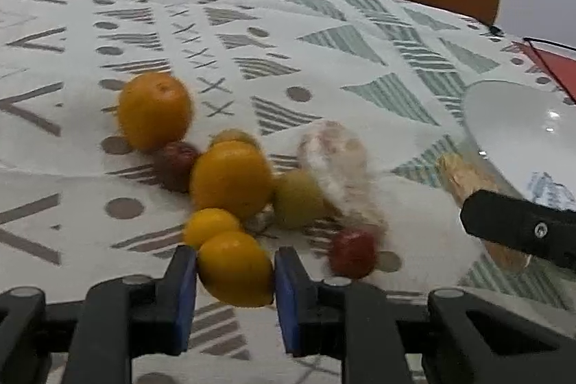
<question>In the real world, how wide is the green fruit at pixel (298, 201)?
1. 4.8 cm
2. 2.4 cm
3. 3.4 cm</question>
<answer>2.</answer>
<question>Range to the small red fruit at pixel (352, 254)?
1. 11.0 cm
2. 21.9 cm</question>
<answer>2.</answer>
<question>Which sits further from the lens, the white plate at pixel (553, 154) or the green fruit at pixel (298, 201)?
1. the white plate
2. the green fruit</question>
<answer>1.</answer>
